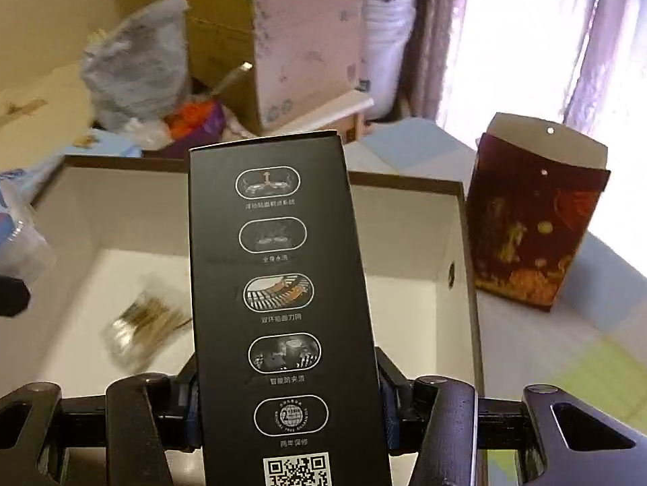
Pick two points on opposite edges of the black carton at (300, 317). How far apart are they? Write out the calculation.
True span ≈ 3.8 cm
Endpoints: (193, 326), (368, 312)
Apparent span = √((368 - 193)² + (326 - 312)²) = 176 px
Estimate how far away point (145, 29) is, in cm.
103.0
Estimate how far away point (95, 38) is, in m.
1.028
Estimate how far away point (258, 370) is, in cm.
10.4
